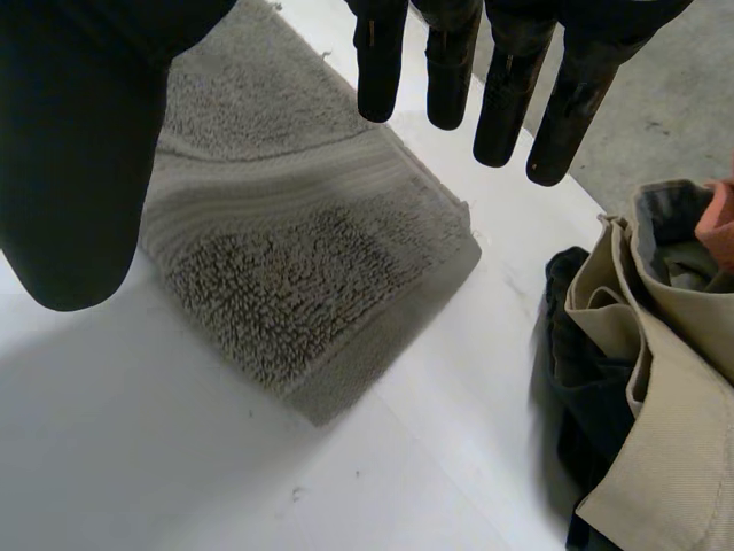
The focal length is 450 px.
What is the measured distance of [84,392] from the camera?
117mm

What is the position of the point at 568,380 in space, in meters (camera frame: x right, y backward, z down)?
(0.100, -0.220, 0.053)

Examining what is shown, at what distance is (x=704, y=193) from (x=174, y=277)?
11.64 inches

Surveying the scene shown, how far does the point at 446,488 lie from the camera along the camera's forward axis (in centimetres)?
16.8

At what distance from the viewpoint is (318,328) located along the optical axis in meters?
0.177

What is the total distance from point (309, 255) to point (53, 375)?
10.4 centimetres

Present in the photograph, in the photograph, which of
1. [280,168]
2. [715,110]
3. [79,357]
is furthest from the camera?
[715,110]

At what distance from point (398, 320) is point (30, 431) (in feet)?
0.462

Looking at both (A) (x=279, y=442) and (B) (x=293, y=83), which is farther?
(B) (x=293, y=83)

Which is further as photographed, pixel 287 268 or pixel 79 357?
pixel 287 268

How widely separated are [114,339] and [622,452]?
6.64 inches

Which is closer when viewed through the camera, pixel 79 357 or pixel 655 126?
pixel 79 357

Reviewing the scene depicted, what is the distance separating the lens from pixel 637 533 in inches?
6.18

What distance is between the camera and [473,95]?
538mm

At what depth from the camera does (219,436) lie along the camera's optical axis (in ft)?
0.429

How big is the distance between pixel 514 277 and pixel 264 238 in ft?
0.616

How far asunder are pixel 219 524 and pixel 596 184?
0.624 metres

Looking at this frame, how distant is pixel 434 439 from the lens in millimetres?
179

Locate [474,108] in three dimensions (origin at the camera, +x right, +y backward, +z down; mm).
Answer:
(124, -504, -183)

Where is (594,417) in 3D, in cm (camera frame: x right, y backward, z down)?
(10.3, -20.0, 6.5)

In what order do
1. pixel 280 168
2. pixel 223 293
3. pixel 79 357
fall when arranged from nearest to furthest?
pixel 79 357, pixel 223 293, pixel 280 168

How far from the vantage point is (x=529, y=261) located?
33.7cm

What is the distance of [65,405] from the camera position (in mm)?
113
